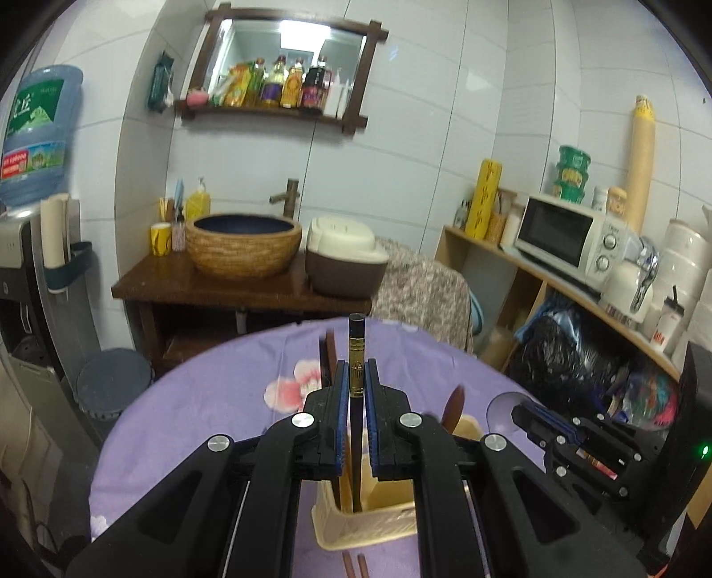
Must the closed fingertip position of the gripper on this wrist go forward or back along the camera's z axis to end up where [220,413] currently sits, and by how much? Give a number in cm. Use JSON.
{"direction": "forward", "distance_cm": 19.3}

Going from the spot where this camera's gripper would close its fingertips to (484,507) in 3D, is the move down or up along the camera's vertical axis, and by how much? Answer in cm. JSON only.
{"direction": "down", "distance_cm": 1.9}

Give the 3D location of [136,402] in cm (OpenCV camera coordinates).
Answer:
(-32.3, 15.3, 28.0)

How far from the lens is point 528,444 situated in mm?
350

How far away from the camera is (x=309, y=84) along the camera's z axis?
73.1cm

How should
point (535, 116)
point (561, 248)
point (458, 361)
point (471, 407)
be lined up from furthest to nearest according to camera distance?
1. point (535, 116)
2. point (561, 248)
3. point (458, 361)
4. point (471, 407)

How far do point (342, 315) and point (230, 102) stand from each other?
0.84m

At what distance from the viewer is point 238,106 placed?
2.340ft

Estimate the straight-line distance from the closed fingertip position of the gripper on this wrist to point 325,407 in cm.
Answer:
4.5

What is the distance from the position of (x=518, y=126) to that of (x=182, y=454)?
1558 millimetres

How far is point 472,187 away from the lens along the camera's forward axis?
3.920 ft

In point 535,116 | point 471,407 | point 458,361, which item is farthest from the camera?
point 535,116

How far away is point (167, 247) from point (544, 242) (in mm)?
1355

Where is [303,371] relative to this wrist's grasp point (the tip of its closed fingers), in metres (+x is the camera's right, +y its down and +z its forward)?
(-0.090, 0.089, 0.314)

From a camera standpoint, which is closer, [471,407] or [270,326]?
[471,407]

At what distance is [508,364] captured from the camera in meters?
0.81

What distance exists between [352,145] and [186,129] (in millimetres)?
681

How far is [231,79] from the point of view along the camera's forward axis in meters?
0.66

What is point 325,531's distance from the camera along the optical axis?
0.17 m

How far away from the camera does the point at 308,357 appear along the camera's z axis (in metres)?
0.48

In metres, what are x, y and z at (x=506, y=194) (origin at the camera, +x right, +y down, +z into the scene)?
(0.648, -0.448, 0.995)

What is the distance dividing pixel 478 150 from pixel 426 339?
106.4cm

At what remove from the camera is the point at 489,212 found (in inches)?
40.76

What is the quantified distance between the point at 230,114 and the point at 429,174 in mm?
883

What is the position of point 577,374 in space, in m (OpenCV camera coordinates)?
(0.621, 0.213, 0.559)

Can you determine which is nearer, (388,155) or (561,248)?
(561,248)
